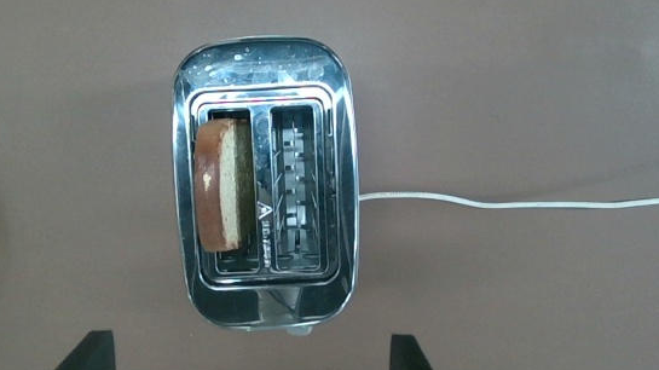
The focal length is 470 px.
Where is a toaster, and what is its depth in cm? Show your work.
Location: (289, 279)
Endpoints: (265, 38), (265, 328)
Size in the image = 328 − 38 = 290 px
True size ≈ 24.5 cm
Distance from the camera = focal length × true size / size in the image = 470 × 24.5 / 290 = 39.7 cm
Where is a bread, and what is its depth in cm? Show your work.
Location: (225, 207)
Endpoints: (220, 119), (227, 250)
Size in the image = √((227 − 220)² + (250 − 119)²) = 131 px
True size ≈ 10.3 cm
Distance from the camera = focal length × true size / size in the image = 470 × 10.3 / 131 = 37.0 cm
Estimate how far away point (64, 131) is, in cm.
57.2
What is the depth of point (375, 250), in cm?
58.3
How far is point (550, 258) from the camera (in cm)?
58.0
